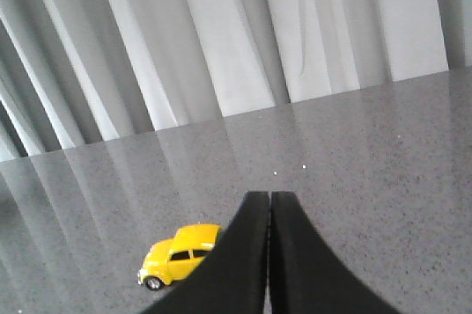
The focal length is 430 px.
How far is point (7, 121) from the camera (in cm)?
86.1
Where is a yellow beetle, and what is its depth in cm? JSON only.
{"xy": [173, 258], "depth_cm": 40.3}
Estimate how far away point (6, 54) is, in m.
0.791
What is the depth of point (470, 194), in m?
0.425
